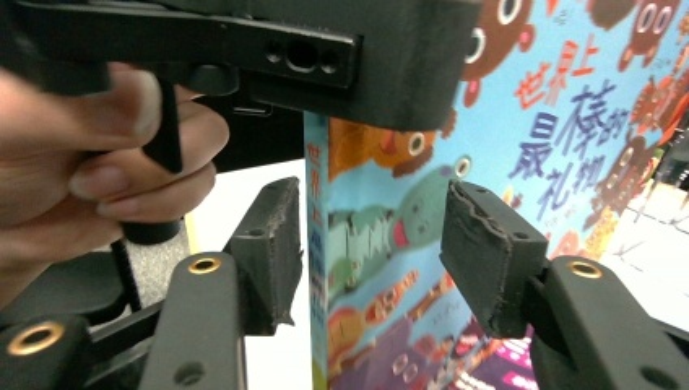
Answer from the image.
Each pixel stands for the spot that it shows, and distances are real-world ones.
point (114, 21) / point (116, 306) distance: 33.8 centimetres.
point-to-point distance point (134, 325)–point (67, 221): 6.6 centimetres.
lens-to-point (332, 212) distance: 10.3 centimetres.
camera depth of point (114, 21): 5.2 centimetres.
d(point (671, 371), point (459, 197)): 6.6 centimetres.
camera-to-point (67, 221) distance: 12.3 centimetres.
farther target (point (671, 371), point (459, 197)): Point (459, 197).
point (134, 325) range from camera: 8.3 centimetres.
